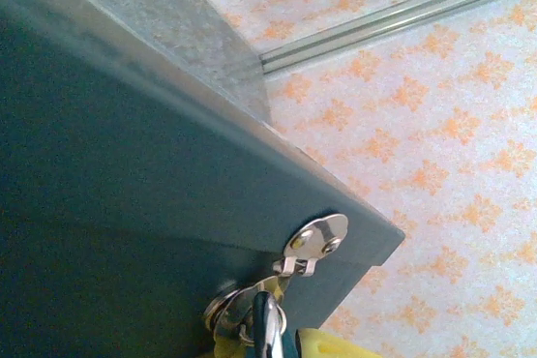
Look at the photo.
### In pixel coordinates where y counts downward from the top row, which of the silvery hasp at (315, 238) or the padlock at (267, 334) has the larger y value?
The padlock.

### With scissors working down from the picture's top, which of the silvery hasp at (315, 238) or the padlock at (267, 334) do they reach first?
The silvery hasp.

